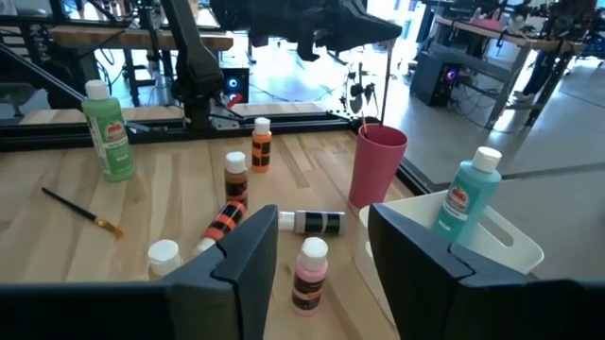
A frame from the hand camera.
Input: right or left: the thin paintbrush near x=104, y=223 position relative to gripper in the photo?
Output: left
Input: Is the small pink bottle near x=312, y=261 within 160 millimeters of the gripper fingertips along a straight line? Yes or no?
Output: no
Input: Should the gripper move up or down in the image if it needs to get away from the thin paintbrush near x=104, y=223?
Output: up
